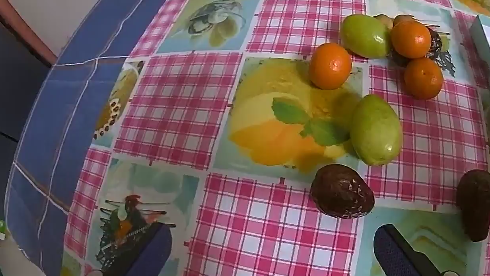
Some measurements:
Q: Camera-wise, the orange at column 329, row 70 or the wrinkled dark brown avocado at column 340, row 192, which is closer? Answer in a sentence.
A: Looking at the orange at column 329, row 70 and the wrinkled dark brown avocado at column 340, row 192, what sits nearer the lens is the wrinkled dark brown avocado.
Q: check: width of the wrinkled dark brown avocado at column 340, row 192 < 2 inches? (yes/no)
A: Yes.
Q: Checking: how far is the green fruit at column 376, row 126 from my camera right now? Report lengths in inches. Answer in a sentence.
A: The green fruit at column 376, row 126 is at a depth of 6.0 inches.
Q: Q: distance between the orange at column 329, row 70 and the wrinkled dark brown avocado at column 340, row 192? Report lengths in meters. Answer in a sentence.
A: The wrinkled dark brown avocado at column 340, row 192 lies at a distance from the orange at column 329, row 70 of about 0.095 meters.
